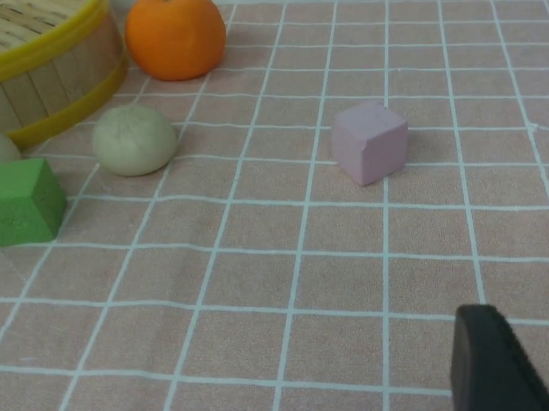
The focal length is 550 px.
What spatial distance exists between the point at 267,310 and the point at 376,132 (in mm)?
126

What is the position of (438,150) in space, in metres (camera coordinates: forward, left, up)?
(0.372, -0.111, 0.038)

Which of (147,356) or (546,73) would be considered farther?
(546,73)

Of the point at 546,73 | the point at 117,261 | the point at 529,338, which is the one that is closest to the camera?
the point at 529,338

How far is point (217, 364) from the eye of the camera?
0.270 m

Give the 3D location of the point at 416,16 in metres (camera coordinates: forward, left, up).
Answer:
(0.518, -0.133, 0.179)

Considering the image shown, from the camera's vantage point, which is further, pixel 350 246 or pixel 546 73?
pixel 546 73

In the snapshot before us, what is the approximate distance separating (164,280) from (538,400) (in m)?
0.256

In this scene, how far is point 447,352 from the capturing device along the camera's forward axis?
26.1 cm

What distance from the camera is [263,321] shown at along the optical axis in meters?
0.285

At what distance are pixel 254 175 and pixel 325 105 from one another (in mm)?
94

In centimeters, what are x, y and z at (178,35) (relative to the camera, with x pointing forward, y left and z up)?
(43.8, 7.4, 13.3)

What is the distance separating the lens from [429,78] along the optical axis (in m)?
0.438

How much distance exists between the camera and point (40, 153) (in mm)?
412

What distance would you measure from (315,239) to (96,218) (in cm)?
14.0

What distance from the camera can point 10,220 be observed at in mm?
333

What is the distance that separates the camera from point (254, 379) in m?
0.262

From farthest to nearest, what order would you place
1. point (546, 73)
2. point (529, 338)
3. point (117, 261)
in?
point (546, 73) → point (117, 261) → point (529, 338)

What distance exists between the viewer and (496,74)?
433mm

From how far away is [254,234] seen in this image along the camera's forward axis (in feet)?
1.087

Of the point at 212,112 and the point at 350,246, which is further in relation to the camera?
the point at 212,112

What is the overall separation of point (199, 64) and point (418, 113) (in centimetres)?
18.1

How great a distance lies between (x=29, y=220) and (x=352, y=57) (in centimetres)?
28.7
